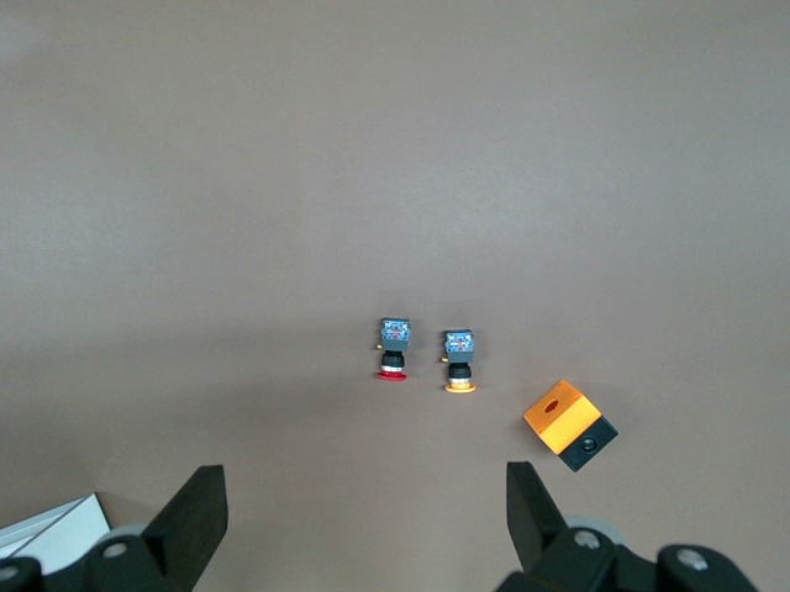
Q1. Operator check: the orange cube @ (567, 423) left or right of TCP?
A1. The answer is right.

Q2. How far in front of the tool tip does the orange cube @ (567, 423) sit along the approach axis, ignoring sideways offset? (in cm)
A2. Something like 37.5 centimeters.

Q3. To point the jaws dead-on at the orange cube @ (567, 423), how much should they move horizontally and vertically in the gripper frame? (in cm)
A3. The gripper should go 21.1 centimeters to the right and 13.1 centimeters down.

